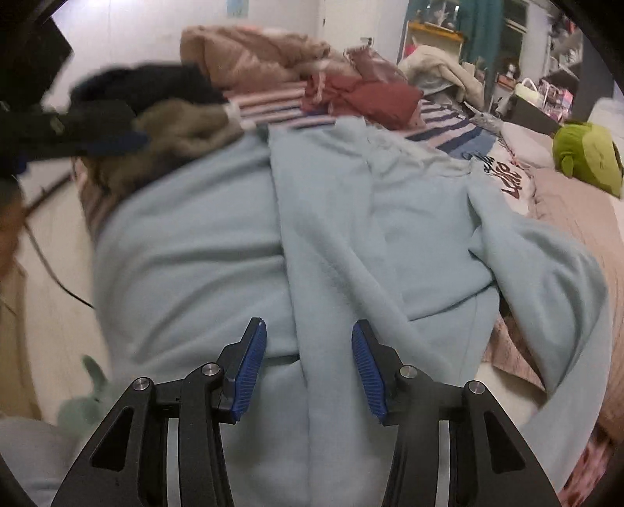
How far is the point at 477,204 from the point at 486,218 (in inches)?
1.60

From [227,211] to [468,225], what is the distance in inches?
9.87

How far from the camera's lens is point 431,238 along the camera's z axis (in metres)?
0.20

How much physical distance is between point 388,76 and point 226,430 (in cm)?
119.8

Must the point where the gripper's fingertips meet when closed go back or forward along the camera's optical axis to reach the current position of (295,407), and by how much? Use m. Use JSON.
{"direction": "back", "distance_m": 0.021}

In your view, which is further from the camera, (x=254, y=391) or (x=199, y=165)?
(x=199, y=165)

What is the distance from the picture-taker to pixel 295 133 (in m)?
0.29

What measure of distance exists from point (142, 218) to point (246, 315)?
15.9 cm

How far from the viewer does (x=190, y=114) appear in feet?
0.81

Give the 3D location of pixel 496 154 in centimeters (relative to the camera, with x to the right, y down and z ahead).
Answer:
(56.4, -33.0, 48.9)

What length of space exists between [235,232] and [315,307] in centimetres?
9.1

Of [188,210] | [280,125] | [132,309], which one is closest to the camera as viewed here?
[132,309]

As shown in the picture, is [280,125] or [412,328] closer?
[412,328]

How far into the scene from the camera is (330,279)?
0.14 metres

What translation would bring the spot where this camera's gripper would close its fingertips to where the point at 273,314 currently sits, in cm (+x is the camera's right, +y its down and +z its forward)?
(-2.0, -0.8, 0.8)

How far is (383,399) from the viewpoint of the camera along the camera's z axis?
0.07 m

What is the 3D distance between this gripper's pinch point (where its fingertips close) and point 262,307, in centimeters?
3.2

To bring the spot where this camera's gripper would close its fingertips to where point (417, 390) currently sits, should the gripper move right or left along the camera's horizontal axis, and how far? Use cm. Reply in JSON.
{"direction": "right", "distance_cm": 3.5}

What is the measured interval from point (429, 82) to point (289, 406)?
1941 millimetres

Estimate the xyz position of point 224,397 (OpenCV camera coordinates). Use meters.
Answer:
(-0.027, 0.043, 0.066)

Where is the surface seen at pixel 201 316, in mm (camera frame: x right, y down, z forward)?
(-66, 32, 138)

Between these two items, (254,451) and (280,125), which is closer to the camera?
(254,451)

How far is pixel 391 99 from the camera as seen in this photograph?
0.44 metres

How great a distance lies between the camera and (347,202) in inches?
8.01

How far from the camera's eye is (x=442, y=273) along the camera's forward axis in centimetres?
16.5

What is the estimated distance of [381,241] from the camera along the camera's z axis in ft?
0.60

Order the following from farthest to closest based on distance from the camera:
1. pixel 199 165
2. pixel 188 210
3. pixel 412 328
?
pixel 199 165 > pixel 188 210 > pixel 412 328
